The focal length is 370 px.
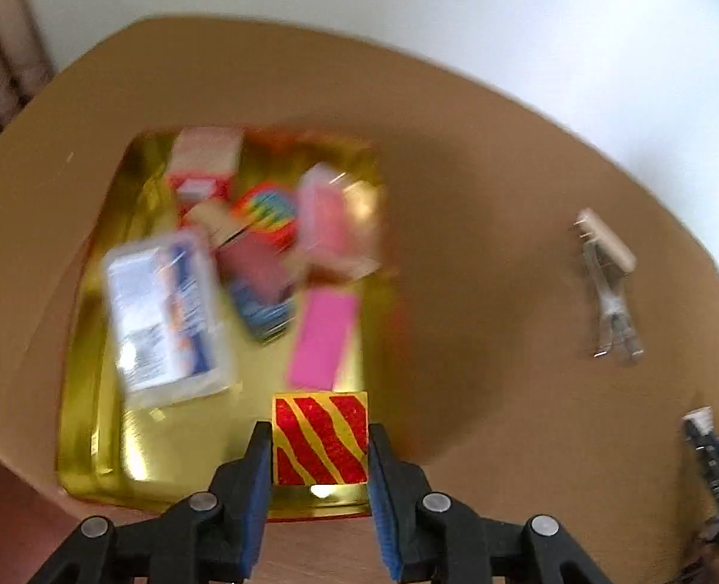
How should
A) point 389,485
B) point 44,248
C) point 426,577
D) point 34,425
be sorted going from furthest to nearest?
1. point 44,248
2. point 34,425
3. point 389,485
4. point 426,577

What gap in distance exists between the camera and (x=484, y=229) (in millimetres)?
309

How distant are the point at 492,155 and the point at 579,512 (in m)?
0.35

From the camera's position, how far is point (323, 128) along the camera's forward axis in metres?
0.32

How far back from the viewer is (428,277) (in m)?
0.27

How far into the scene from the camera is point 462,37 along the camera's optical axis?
40.1 centimetres

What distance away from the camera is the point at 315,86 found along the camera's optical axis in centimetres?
35.2

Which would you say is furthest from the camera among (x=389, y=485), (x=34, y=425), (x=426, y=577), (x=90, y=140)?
(x=90, y=140)

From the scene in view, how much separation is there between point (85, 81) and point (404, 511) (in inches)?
20.94

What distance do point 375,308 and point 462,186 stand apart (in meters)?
0.17

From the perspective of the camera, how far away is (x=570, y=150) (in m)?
0.43

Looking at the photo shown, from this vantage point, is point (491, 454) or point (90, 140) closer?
point (491, 454)

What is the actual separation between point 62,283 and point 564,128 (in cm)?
63.9

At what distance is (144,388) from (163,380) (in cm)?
1.2

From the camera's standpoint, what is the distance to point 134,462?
0.560 feet

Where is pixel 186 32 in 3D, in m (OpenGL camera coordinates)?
(-0.227, 0.378, -0.379)

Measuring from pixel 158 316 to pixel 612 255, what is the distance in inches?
15.94

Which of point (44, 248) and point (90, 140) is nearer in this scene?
point (44, 248)

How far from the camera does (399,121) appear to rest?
1.150 ft

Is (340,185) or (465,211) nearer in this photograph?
(340,185)

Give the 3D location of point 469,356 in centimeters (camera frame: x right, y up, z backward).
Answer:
(8.0, -4.5, -25.2)

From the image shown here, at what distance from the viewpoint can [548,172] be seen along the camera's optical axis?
381 millimetres

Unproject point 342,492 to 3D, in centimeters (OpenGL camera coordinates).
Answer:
(-0.8, -11.5, -18.9)
